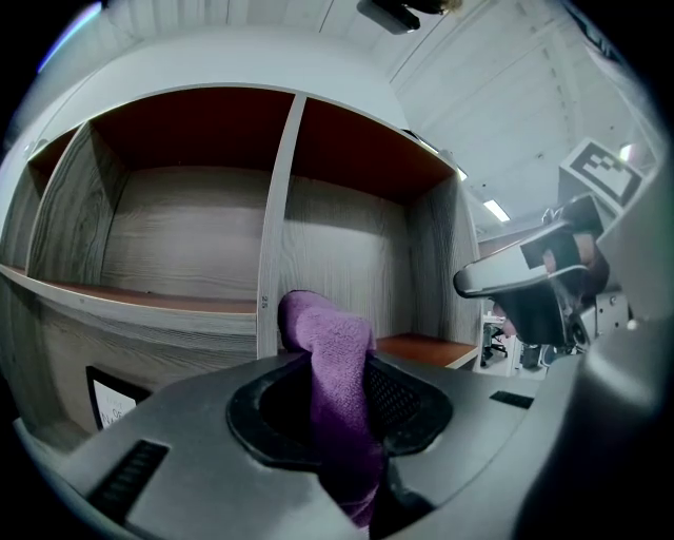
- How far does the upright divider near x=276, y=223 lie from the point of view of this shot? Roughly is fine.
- about 88mm
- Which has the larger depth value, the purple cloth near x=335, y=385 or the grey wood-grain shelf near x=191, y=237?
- the grey wood-grain shelf
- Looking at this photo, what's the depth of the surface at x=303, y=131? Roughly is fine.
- about 157mm
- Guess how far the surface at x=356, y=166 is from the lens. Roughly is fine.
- about 219mm
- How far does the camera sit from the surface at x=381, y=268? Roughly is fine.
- about 275mm
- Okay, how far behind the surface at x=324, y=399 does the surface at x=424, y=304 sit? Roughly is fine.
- about 184mm
